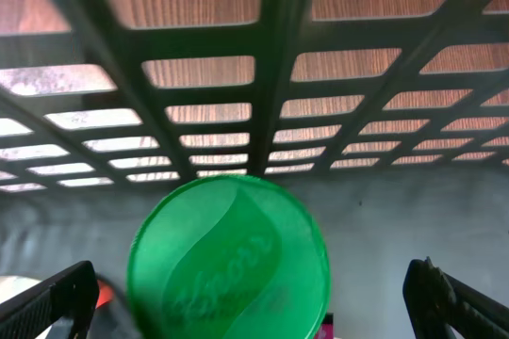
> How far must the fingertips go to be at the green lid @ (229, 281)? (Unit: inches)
0.3 in.
